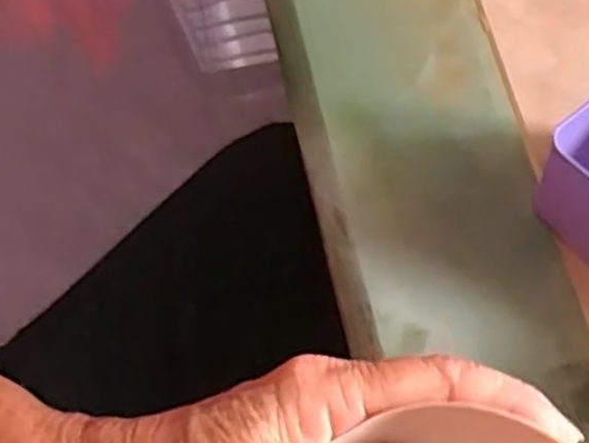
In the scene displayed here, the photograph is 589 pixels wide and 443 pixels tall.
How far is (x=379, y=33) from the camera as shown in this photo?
0.402 metres

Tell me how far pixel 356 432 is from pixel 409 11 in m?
0.242

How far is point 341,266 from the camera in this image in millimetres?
363

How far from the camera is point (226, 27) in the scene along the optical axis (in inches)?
52.86

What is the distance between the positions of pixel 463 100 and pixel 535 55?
0.044 m

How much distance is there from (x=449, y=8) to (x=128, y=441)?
10.66 inches

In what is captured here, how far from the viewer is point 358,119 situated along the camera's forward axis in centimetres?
38.4

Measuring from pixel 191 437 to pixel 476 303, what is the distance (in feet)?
0.538

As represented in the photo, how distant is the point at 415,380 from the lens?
0.231 meters

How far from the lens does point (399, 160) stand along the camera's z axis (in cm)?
36.9

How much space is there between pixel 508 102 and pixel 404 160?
2.38 inches

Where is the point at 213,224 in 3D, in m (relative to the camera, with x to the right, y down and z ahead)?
(-0.048, 0.003, 0.505)

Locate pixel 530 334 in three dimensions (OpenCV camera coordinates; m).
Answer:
(0.102, 0.049, 0.338)

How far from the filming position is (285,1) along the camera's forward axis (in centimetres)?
42.3

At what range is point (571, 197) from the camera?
1.088 ft

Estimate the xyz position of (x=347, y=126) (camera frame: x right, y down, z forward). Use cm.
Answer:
(2.6, -4.5, 38.6)

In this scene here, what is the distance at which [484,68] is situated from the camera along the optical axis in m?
0.390

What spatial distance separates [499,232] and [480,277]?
0.072 ft
